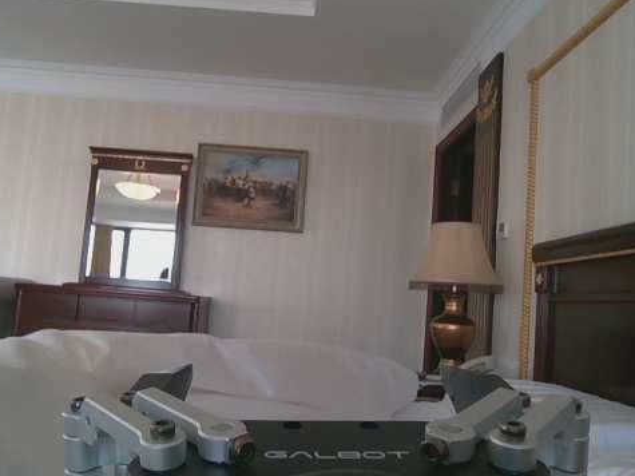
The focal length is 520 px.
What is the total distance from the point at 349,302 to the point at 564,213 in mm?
1927

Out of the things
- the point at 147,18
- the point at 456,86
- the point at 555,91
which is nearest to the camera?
the point at 555,91

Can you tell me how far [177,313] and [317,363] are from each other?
249.2 cm

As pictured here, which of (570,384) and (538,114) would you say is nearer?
(570,384)

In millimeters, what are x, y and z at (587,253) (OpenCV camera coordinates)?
(868, 51, 1719)

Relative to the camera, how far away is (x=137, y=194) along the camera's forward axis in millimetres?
3663

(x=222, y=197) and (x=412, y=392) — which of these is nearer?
(x=412, y=392)

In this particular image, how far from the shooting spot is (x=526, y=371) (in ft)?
7.031

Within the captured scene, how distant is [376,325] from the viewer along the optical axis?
3.694 m

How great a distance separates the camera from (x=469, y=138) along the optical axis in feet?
10.749

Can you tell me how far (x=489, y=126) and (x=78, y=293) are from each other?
257.2 cm

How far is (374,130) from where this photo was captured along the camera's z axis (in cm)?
387.0

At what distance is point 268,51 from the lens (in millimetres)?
3383

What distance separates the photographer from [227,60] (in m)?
3.535

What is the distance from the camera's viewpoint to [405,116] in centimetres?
389.9

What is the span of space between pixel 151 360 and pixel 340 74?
10.923ft

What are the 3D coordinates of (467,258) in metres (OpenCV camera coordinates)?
(0.676, 0.096, 2.401)

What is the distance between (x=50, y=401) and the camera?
37.5 cm

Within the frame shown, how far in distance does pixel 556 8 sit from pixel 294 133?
1.988m

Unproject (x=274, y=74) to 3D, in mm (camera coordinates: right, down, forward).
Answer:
(-301, -1142, 3685)

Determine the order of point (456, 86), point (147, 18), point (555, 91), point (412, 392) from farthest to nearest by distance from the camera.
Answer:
point (456, 86)
point (147, 18)
point (555, 91)
point (412, 392)

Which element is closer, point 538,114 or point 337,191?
point 538,114

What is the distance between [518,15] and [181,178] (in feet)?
7.606
